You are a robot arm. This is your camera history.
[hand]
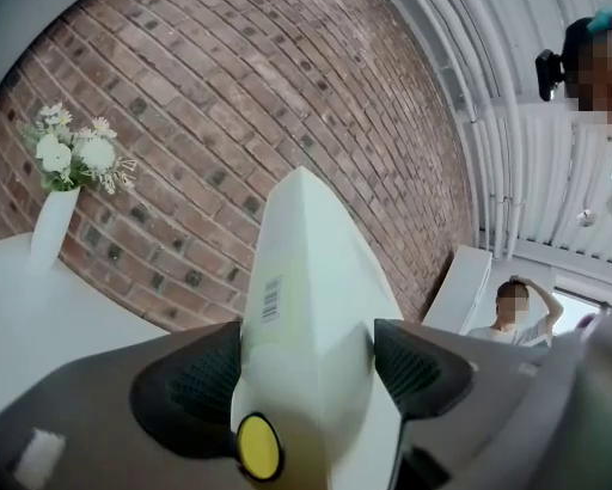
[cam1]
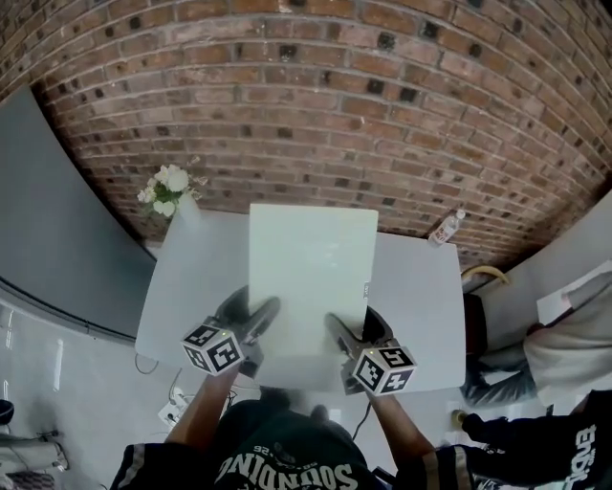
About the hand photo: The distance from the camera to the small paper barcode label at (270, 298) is 9.3 centimetres.
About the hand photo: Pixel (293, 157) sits 46.0 centimetres from the camera.
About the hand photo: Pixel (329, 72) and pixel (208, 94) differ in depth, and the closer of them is pixel (208, 94).
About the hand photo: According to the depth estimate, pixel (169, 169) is 33.0 centimetres from the camera.
